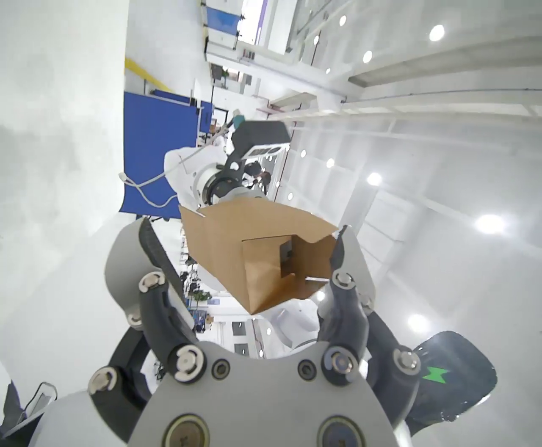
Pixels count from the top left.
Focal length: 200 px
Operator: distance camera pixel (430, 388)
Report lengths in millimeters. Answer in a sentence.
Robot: The camera sees pixel (430, 388) at a depth of 402 mm.
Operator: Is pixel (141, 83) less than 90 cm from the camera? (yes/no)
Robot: No.
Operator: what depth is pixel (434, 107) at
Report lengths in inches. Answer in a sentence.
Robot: Relative to the camera, pixel (434, 107) sits at a depth of 141.2 in.
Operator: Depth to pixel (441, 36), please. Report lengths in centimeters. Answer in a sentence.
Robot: Looking through the camera, pixel (441, 36) is about 314.9 cm away.
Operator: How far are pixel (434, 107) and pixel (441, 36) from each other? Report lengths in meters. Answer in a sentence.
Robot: Pixel (441, 36) lies at a distance from pixel (434, 107) of about 1.211 m.
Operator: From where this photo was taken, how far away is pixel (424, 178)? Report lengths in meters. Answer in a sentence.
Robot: The depth of pixel (424, 178) is 4.254 m.
